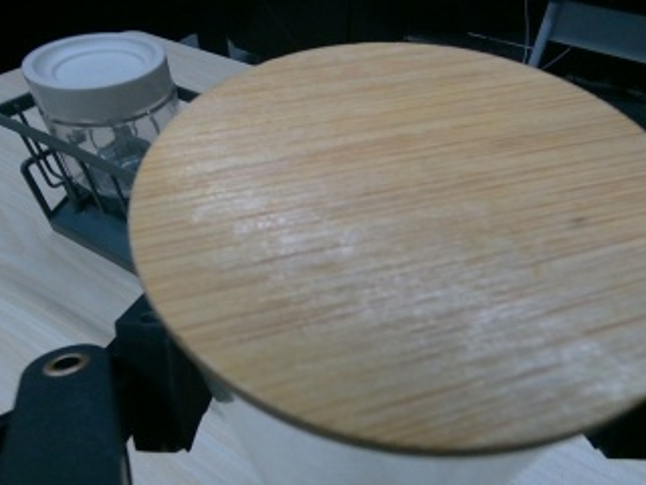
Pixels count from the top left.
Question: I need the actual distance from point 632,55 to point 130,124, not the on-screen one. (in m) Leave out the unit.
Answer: 1.91

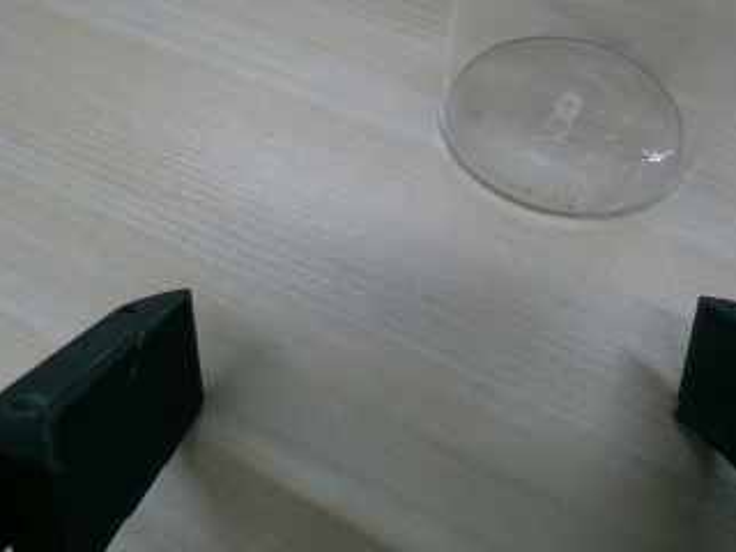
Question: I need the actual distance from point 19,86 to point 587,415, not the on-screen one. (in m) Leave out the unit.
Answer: 0.17

